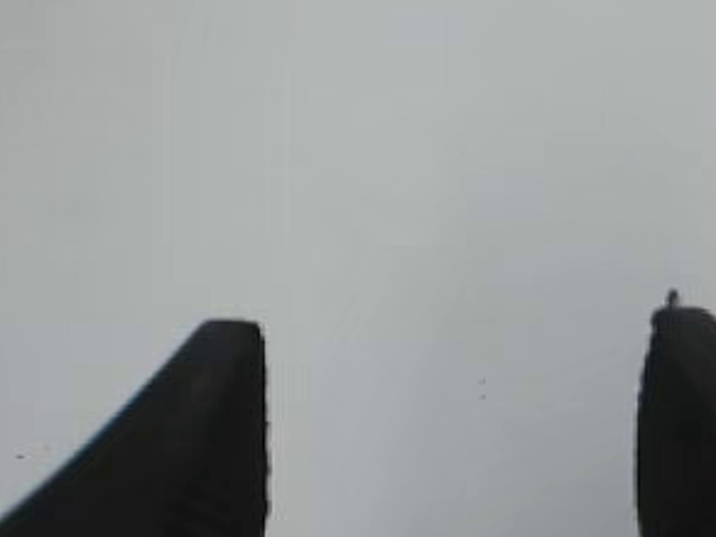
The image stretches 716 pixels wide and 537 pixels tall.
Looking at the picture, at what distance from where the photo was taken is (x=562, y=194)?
0.367 meters

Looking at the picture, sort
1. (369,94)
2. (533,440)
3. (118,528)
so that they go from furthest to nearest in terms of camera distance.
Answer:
(369,94)
(533,440)
(118,528)

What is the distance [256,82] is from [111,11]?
0.057 m

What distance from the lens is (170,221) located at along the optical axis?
14.55 inches

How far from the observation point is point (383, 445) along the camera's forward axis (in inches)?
13.22

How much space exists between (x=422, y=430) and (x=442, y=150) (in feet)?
0.297

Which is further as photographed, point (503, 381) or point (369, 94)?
point (369, 94)

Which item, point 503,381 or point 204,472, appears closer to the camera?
point 204,472

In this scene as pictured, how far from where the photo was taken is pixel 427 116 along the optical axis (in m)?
0.382

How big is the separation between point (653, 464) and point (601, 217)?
0.256 m

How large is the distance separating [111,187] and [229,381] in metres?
0.282

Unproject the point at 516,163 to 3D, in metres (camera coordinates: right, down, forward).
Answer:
(0.049, -0.033, 0.373)

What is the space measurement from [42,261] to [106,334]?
0.032 m

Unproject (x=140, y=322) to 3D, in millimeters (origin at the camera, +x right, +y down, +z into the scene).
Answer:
(-62, 15, 356)

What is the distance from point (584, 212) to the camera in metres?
0.364

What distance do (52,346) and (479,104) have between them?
0.485 ft

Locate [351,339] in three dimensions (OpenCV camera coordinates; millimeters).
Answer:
(-2, 20, 350)

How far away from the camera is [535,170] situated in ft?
1.218

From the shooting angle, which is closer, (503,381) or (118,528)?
(118,528)

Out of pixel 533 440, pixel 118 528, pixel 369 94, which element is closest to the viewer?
pixel 118 528

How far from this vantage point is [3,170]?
1.246 ft

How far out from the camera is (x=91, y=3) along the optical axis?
0.407 m

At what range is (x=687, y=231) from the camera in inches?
14.15
